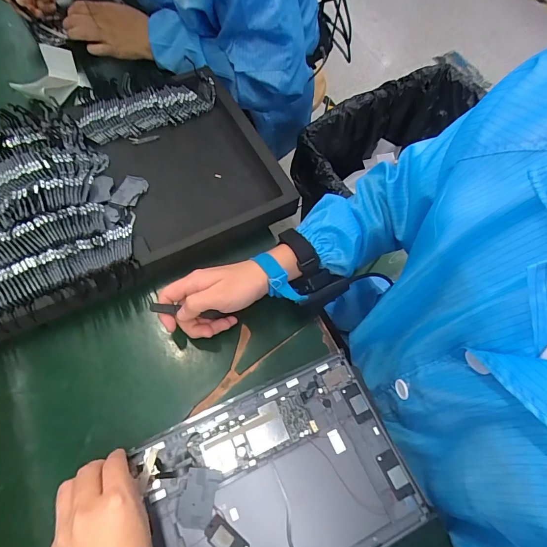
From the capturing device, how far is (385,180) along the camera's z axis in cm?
44.5

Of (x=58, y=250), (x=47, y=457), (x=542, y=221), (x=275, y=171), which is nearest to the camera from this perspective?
(x=542, y=221)

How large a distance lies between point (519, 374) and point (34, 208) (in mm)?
506

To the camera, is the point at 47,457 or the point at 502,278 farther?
the point at 47,457

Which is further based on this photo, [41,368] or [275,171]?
[275,171]

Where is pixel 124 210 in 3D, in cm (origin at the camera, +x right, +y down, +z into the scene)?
(-20.1, -8.5, 46.9)

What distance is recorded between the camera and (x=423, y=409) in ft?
1.09

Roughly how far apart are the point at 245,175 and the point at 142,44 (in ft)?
1.02

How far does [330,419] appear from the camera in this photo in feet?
1.23

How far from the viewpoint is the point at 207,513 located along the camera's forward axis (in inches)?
12.99

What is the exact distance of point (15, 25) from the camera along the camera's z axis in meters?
0.63

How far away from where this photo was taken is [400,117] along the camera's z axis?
3.073ft

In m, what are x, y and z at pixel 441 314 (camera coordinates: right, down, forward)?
(0.149, 0.036, 0.324)

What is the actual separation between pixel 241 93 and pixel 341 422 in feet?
1.77

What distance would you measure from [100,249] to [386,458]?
1.258ft

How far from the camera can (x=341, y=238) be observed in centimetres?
42.2

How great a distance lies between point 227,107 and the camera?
548 millimetres

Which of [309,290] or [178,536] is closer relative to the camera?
[178,536]

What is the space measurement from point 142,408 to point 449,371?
12.07 inches

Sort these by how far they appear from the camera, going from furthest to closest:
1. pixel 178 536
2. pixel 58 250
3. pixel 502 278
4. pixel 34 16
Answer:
pixel 34 16 → pixel 58 250 → pixel 178 536 → pixel 502 278

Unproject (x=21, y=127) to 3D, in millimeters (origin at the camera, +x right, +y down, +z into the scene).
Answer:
(-349, -202, 475)

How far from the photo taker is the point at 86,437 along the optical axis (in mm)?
371

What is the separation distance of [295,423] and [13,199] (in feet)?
1.39
